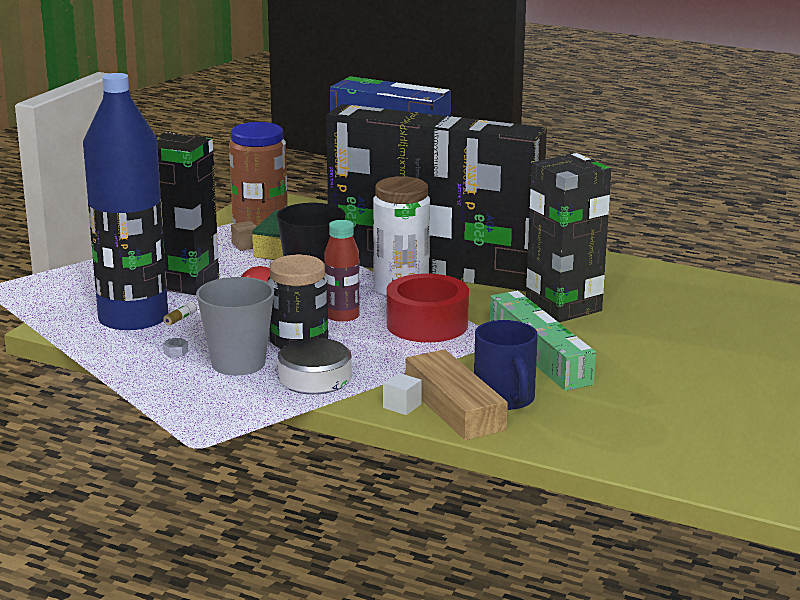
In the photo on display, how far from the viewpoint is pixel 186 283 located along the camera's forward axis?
1.942m

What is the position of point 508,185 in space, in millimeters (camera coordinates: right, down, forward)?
(139, -147, 1912)

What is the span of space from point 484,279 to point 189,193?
40.4 cm

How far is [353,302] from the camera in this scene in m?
1.868

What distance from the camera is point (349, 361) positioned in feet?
5.591

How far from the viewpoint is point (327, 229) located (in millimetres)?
1893

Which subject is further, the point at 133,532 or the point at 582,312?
the point at 133,532

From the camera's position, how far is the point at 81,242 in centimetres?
344.5

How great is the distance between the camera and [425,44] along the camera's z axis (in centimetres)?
446.2

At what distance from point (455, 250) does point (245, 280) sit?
1.099ft

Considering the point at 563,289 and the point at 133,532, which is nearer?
the point at 563,289

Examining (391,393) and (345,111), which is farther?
(345,111)

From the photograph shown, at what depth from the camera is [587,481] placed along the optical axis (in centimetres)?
153.3

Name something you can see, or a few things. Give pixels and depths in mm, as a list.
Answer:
- box (188, 211): 1898 mm

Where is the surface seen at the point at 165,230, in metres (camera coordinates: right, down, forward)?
(-0.303, -0.090, 1.922)

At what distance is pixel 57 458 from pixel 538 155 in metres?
1.494

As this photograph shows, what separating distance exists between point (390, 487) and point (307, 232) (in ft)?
3.679

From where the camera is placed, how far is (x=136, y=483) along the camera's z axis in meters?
2.919
